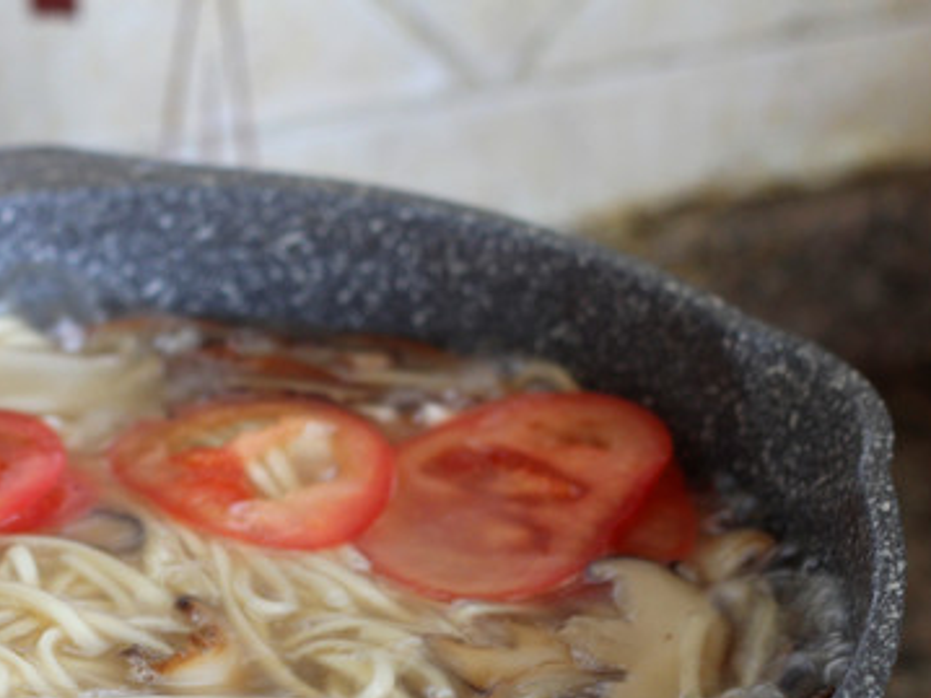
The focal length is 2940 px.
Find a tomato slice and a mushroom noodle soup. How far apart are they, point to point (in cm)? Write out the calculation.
Tomato slice: pixel (517, 494), depth ~ 44.6 cm
Mushroom noodle soup: pixel (125, 647), depth ~ 42.6 cm
Gap across the image ~ 6.4 cm
Depth gap = 44.6 - 42.6 = 2.0 cm
Distance = sqrt(gap across the image**2 + depth gap**2) = sqrt(6.4**2 + 2.0**2) = 6.7 cm
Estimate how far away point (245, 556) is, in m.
0.442
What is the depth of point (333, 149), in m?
0.603
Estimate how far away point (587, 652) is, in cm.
42.0
